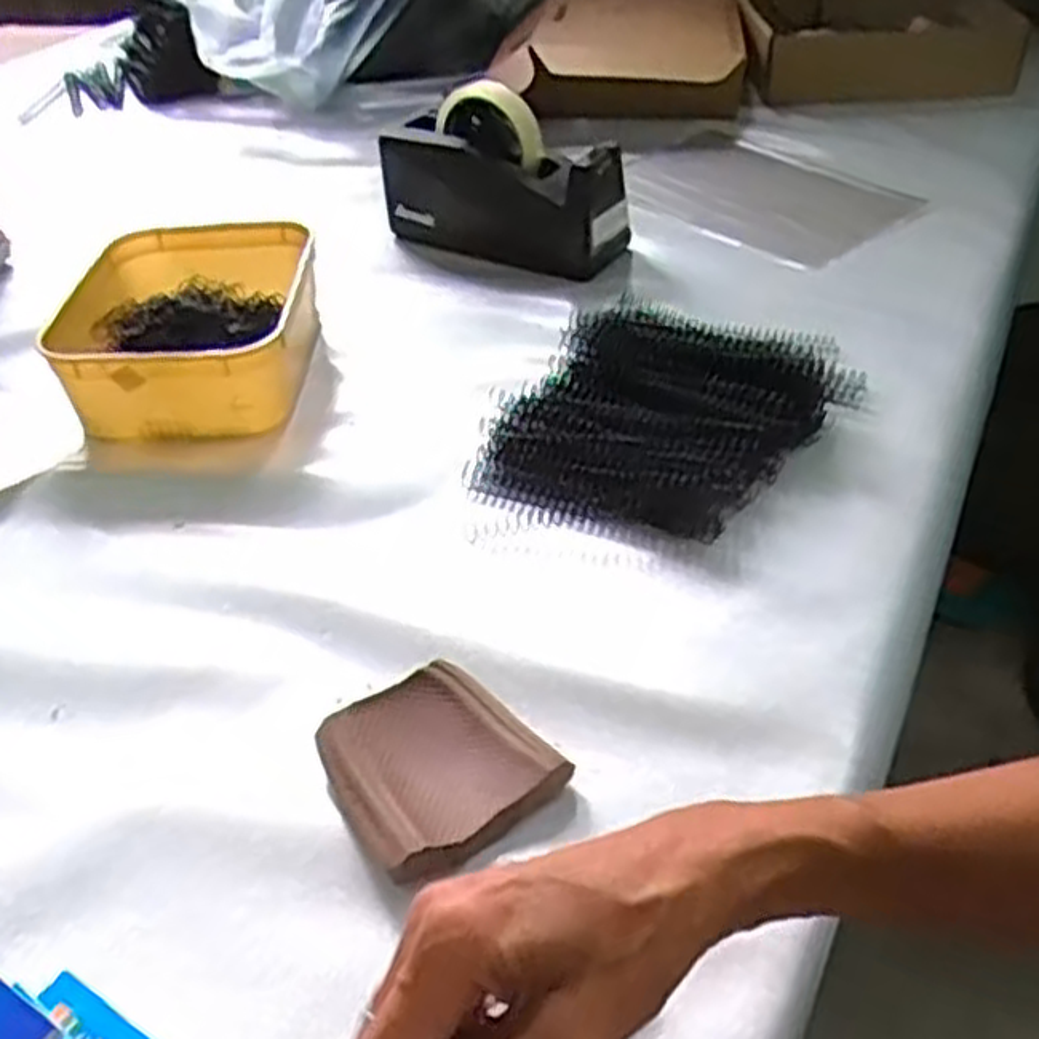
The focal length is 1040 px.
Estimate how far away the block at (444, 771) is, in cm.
45.3
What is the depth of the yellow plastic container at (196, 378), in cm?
74.2
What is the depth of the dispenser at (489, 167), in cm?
85.3
